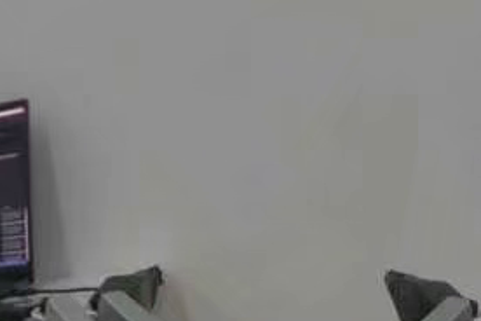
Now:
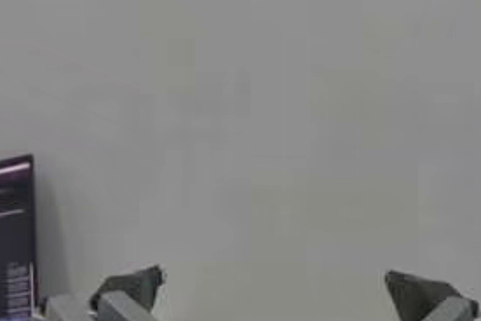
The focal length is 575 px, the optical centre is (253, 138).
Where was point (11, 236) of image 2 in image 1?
[5, 180]
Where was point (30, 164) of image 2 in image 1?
[25, 109]
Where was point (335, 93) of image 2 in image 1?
[334, 43]
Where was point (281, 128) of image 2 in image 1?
[279, 78]
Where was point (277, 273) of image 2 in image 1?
[271, 221]
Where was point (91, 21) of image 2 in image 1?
out of view
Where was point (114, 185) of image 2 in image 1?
[109, 132]
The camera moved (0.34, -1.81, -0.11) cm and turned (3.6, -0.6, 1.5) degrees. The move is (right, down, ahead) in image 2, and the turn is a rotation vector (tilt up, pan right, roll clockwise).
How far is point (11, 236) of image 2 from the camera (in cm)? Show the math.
Match in image 1: (5, 180)
Lens distortion: small
Corrected for the turn = (5, 180) rotated by (-3.6, 0.6, -1.5) degrees = (12, 223)
Disparity in y = 223 - 236 = -13 px
Pixels from centre = 223 - 138 = 85 px
Depth = (focal length * move down - pixels from centre * move ahead) / disparity = (575 * (-1.81) - 85 * (-0.11)) / (-13) = (-1040.75 - (-9.35)) / (-13) = -1031.4 / (-13) = 79.3 cm
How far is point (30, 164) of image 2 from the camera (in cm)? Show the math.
Match in image 1: (25, 109)
Lens distortion: small
Corrected for the turn = (25, 109) rotated by (-3.6, 0.6, -1.5) degrees = (32, 151)
Disparity in y = 151 - 164 = -13 px
Pixels from centre = 151 - 138 = 13 px
Depth = (focal length * move down - pixels from centre * move ahead) / disparity = (575 * (-1.81) - 13 * (-0.11)) / (-13) = (-1040.75 - (-1.43)) / (-13) = -1039.32 / (-13) = 79.9 cm
